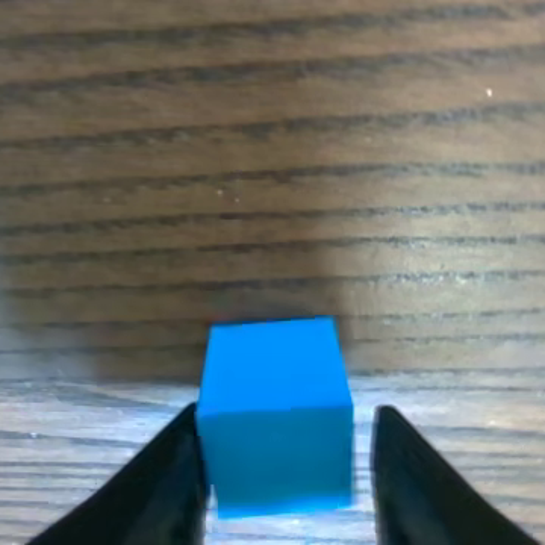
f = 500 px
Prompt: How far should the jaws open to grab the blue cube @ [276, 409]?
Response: 2.5 centimeters or so.

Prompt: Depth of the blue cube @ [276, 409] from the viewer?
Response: Around 7.8 centimeters.

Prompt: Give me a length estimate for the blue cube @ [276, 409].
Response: 3.5 centimeters end to end.

